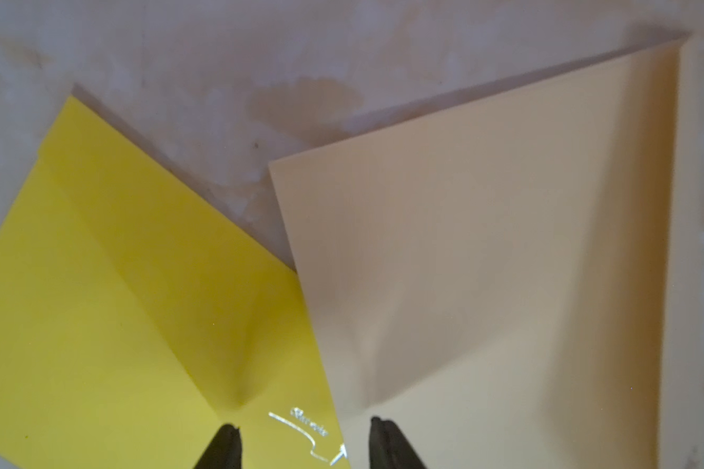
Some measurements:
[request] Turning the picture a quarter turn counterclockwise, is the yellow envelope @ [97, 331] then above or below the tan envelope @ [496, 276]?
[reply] Below
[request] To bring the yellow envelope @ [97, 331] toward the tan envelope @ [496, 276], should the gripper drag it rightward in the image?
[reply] Yes
